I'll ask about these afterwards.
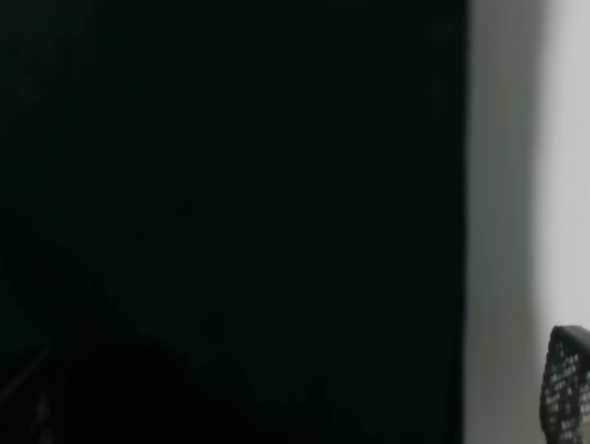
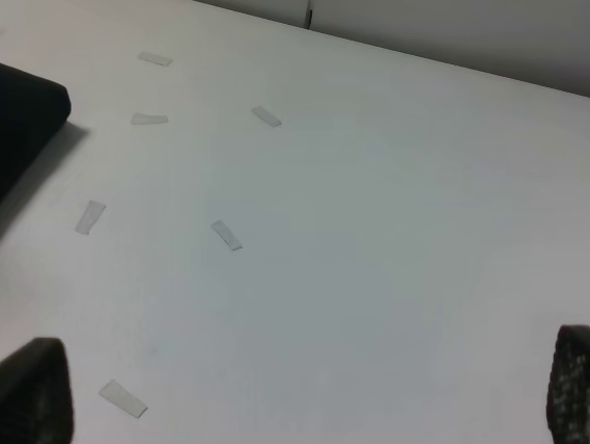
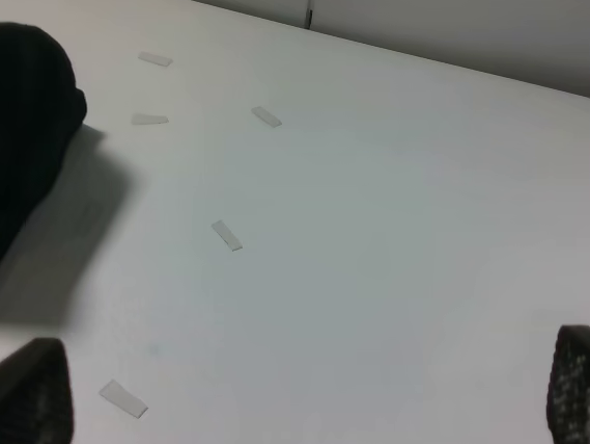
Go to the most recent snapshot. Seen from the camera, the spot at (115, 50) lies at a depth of 0.603m.
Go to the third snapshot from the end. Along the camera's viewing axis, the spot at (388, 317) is 0.143m out.
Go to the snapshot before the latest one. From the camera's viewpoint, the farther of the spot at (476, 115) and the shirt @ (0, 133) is the spot at (476, 115).
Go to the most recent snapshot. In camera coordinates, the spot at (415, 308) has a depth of 0.444m.
